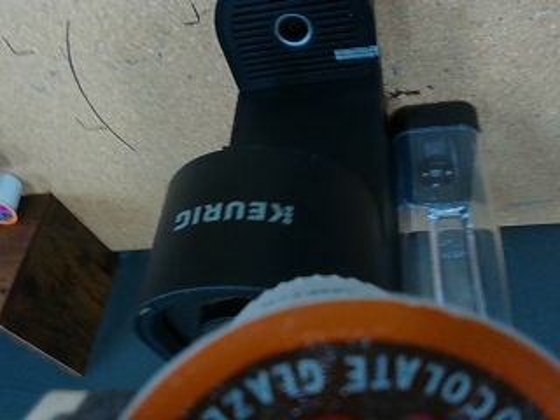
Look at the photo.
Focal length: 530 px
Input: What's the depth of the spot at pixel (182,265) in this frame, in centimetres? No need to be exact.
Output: 23 centimetres
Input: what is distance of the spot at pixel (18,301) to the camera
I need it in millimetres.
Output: 592 millimetres
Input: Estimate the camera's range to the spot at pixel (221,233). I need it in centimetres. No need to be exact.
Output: 23 centimetres
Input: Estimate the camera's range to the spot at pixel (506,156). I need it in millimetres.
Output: 533 millimetres
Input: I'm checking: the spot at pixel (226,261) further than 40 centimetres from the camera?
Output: no
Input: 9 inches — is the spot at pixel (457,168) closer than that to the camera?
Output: no
